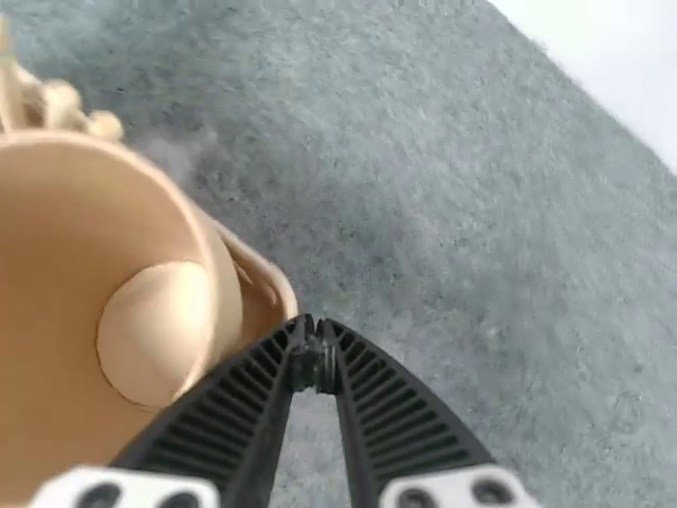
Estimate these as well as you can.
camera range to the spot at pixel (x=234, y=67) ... 0.319 m.
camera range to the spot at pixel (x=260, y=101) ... 0.319 m.
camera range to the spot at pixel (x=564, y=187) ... 0.359 m.
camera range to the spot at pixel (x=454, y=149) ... 0.343 m.
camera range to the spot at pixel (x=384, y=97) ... 0.337 m.
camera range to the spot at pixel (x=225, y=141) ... 0.311 m.
